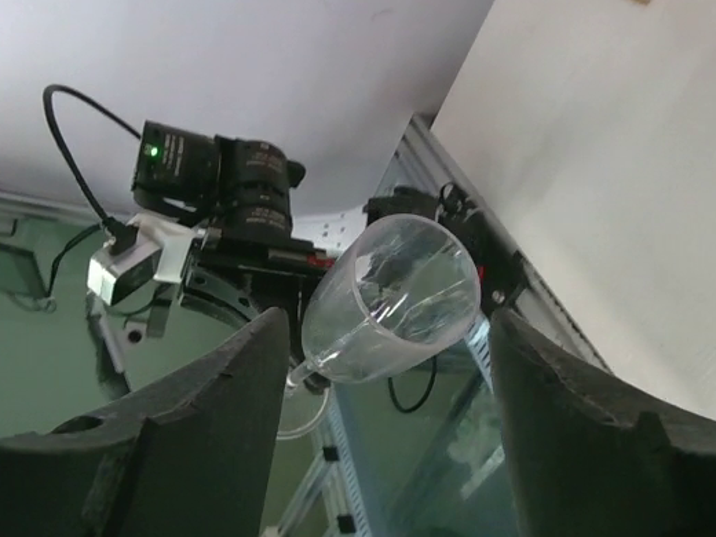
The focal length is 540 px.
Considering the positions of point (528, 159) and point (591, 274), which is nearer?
point (591, 274)

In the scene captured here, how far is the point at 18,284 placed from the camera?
84.6 centimetres

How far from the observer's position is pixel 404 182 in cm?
85.5

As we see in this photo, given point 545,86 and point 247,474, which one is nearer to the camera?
point 247,474

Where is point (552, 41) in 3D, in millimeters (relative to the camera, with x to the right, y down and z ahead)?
(221, -258, 589)

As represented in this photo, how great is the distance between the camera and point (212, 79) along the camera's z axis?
0.76 meters

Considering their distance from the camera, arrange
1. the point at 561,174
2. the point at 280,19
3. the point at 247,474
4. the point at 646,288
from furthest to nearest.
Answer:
1. the point at 280,19
2. the point at 561,174
3. the point at 646,288
4. the point at 247,474

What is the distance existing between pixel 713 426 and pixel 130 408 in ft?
0.28

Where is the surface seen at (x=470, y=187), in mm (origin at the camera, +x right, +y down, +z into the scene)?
(146, -105, 690)

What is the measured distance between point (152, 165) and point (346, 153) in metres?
0.50

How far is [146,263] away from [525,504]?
319 millimetres

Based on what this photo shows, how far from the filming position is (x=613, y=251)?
47.1 centimetres

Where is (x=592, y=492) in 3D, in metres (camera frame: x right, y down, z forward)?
(0.032, 0.031, 0.072)

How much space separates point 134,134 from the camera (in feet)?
2.53

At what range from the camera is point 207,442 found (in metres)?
0.08

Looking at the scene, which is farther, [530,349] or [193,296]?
[193,296]

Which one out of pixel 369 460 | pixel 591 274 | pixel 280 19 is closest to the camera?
pixel 591 274

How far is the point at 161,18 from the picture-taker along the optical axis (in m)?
0.70

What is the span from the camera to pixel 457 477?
0.62m

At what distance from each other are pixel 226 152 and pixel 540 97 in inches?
14.24

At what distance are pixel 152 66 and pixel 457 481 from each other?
662 millimetres

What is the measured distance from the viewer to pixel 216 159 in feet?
1.44

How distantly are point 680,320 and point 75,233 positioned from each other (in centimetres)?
82.1
